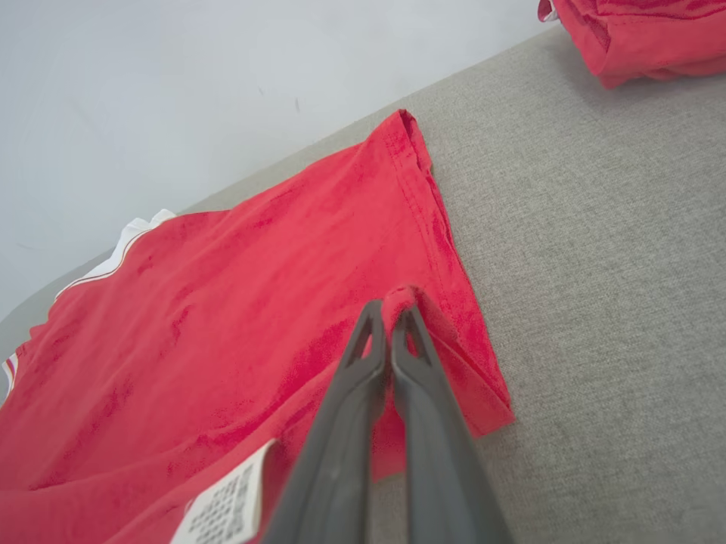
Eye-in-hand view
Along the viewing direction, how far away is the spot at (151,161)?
~60.0 cm
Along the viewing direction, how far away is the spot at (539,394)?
~13.4 cm
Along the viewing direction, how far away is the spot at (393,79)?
~52.3 cm
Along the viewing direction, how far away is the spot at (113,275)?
~37.3 cm
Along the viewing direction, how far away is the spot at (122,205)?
~65.0 cm
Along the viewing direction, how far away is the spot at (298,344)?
~20.0 cm
